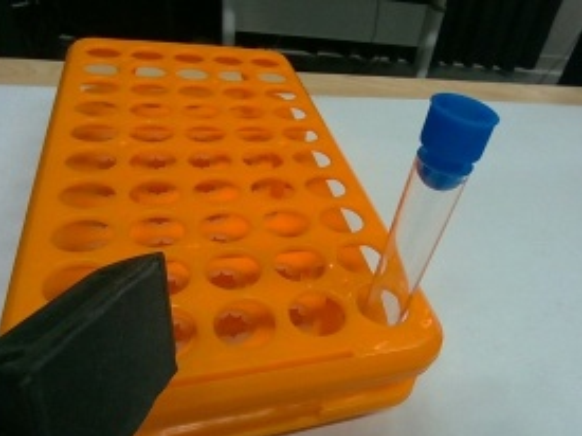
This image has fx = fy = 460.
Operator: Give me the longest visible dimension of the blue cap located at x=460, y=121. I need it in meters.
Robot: 0.023 meters.
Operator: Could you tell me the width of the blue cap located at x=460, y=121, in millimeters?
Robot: 14 millimeters.
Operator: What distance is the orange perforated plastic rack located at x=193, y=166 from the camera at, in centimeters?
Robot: 20.1 centimeters.
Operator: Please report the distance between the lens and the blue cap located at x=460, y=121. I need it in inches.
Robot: 4.0 inches.
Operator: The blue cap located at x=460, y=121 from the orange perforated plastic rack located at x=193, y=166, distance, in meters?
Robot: 0.136 meters.
